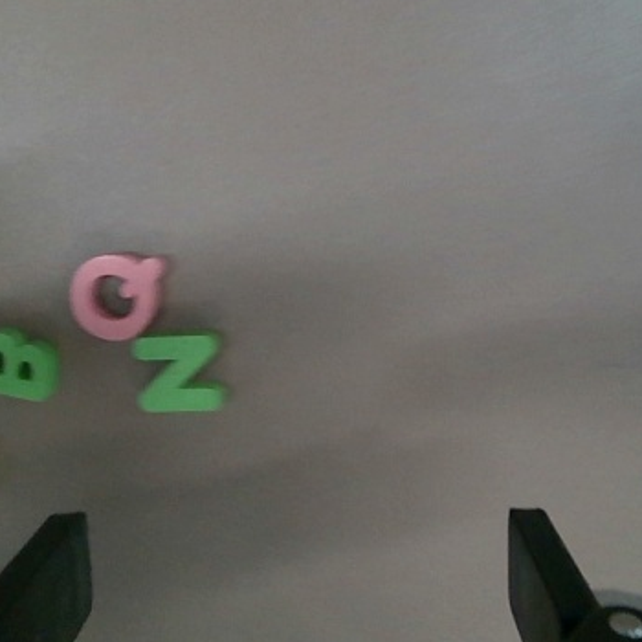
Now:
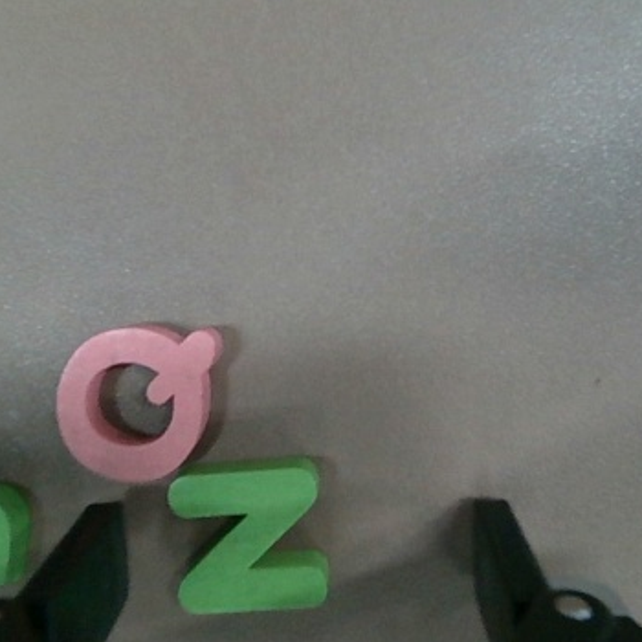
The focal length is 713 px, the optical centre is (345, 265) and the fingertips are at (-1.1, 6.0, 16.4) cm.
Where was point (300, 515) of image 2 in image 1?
[206, 361]
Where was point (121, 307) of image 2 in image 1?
[107, 242]
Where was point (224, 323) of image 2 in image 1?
[169, 253]
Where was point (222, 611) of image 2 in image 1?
[161, 410]
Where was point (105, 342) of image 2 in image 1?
[97, 262]
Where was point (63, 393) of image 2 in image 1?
[72, 290]
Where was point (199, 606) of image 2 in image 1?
[148, 406]
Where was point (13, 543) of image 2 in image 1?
[49, 373]
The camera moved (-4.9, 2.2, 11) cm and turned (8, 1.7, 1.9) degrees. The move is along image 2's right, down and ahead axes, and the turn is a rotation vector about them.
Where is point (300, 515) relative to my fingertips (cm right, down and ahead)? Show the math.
Match in image 1: (206, 361)
Lens distortion: small
Corrected for the turn = (206, 361) rotated by (-8, -1.7, -1.9) degrees = (184, 471)
Parallax in x = 184 - 300 = -116 px
Pixels from centre = 184 - 345 = -161 px
Depth = (focal length * move right - pixels from centre * move ahead) / parallax = (713 * (-4.9) - (-161) * 11) / (-116) = (-3493.7 - (-1771)) / (-116) = -1722.7 / (-116) = 14.9 cm
Right of the camera = (x - centre x) * depth / focal length = (300 - 345) * 14.9 / 713 = -0.9 cm
Down from the camera = (y - centre y) * depth / focal length = (515 - 265) * 14.9 / 713 = 5.2 cm
From the fingertips = (right, down, depth) - fingertips = (-0.9, 5.2, 14.9) - (-1.1, 6.0, 16.4) = (0.2, -0.8, -1.5) cm
Between the fingers? yes
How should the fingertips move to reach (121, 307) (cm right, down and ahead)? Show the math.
Match in image 1: (107, 242)
Lens distortion: too large to triangulate
Estimated depth: about 15.6 cm
Right of the camera = (x - centre x) * depth / focal length = (121 - 345) * 15.6 / 713 = -4.9 cm
Down from the camera = (y - centre y) * depth / focal length = (307 - 265) * 15.6 / 713 = 0.9 cm
From the fingertips = (right, down, depth) - fingertips = (-4.9, 0.9, 15.6) - (-1.1, 6.0, 16.4) = (-3.8, -5.1, -0.8) cm
Between the fingers? no
